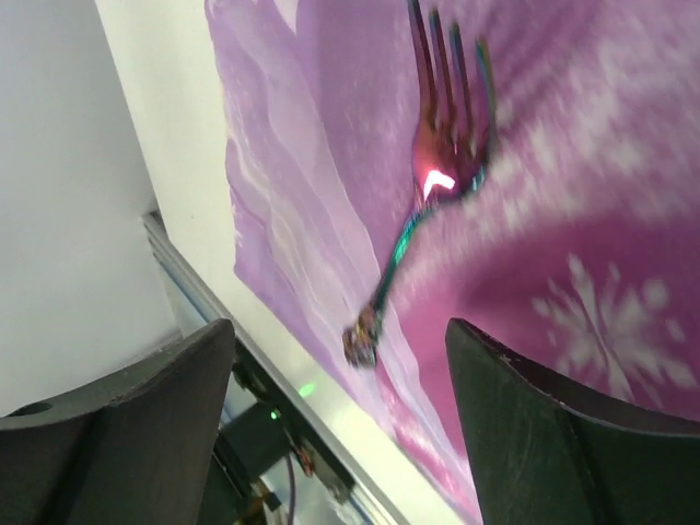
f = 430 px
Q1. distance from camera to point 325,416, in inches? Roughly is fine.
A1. 14 inches

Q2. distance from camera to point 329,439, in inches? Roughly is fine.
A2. 15 inches

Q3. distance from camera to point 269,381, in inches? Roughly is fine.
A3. 17 inches

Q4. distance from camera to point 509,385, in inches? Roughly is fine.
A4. 4 inches

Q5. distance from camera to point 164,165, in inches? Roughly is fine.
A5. 14 inches

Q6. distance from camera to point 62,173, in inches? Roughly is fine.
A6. 17 inches

